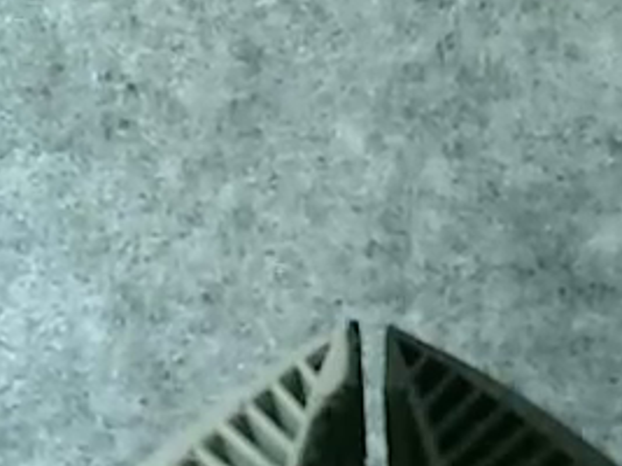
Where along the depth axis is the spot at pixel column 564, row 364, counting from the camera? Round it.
16 centimetres

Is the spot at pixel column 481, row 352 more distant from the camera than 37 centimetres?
No

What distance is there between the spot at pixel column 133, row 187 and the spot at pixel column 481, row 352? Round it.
7 centimetres

